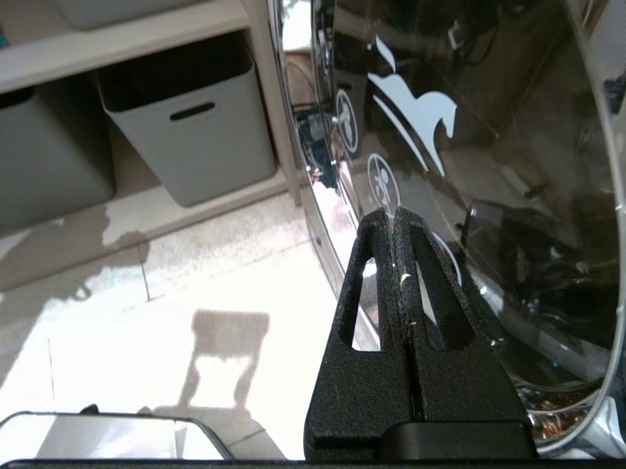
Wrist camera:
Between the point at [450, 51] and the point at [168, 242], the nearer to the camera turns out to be the point at [450, 51].
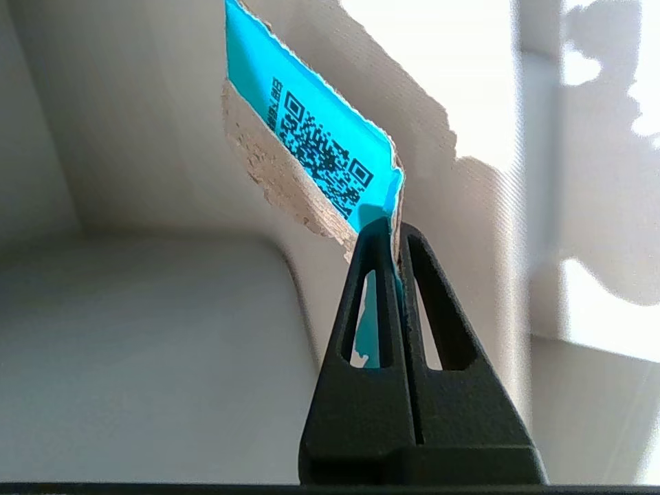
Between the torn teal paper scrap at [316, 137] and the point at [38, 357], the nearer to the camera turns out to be the torn teal paper scrap at [316, 137].
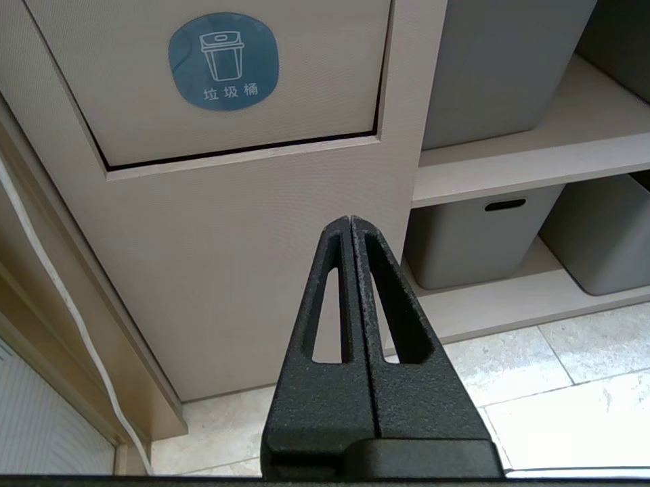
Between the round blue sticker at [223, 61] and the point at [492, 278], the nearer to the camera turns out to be the round blue sticker at [223, 61].
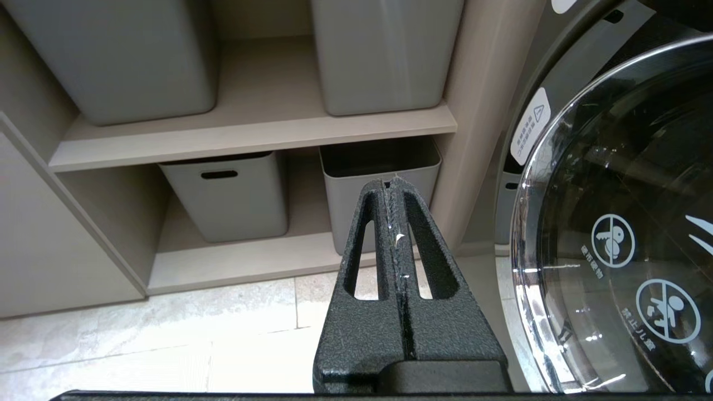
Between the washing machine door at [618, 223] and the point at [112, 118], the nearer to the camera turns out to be the washing machine door at [618, 223].
